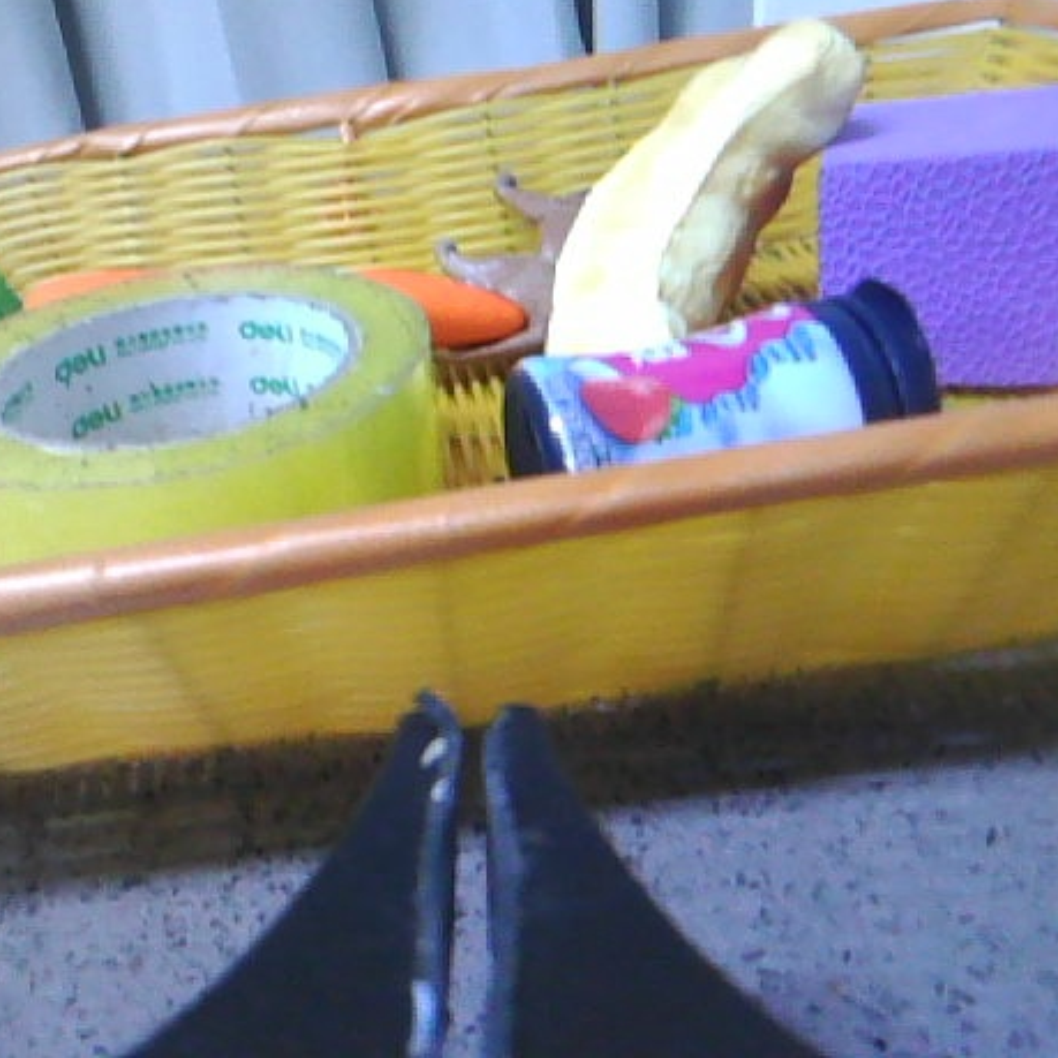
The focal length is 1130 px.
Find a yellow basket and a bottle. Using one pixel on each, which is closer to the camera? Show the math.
Yellow basket: at (990, 522), depth ≈ 16.5 cm
Bottle: at (800, 367), depth ≈ 21.9 cm
Depths: 16.5 < 21.9
Closer to the camera: yellow basket
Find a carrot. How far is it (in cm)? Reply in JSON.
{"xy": [466, 314], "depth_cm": 32.6}
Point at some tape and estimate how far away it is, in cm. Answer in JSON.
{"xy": [190, 402], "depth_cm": 29.0}
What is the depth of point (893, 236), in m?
0.279
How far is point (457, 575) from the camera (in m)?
0.158
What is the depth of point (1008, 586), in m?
0.184
